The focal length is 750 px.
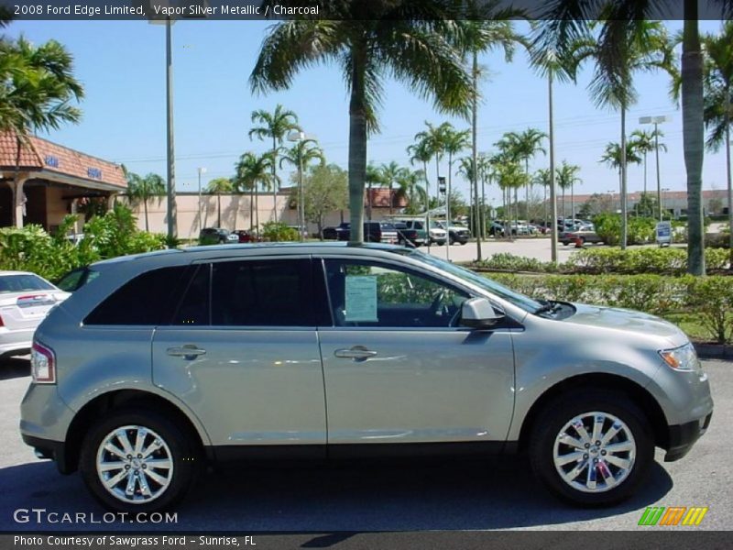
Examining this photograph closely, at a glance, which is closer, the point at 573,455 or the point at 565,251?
the point at 573,455

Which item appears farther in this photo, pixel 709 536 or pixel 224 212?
pixel 224 212

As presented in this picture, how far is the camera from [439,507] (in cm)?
507

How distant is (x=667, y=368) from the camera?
4.87m

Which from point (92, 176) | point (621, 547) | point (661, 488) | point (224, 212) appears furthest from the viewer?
point (224, 212)

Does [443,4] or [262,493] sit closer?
[262,493]

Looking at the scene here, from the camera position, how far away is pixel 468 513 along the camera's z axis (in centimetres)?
493

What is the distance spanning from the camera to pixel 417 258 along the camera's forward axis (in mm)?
5262

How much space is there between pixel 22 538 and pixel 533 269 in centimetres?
2135

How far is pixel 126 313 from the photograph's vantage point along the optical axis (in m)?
5.08

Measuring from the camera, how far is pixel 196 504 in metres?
5.24

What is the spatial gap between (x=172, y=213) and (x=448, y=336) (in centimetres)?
1701

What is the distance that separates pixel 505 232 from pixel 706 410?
60.9 m

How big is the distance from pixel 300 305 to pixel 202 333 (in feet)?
2.18

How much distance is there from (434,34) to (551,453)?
11.1 meters

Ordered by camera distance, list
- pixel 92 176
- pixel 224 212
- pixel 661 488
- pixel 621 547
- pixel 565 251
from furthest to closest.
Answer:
pixel 224 212 > pixel 565 251 > pixel 92 176 > pixel 661 488 > pixel 621 547

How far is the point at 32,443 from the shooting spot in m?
5.06

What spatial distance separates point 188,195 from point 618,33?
63.4 m

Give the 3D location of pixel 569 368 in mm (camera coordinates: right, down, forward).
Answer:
(1296, 594, 4785)

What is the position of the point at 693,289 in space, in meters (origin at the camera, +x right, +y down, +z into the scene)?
(4.68, 0.20, 10.73)

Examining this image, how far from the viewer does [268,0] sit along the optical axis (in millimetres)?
14039

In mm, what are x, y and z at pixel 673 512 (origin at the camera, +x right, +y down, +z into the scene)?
(1972, 1526, 4809)

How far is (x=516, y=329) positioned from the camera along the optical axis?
4.89 meters
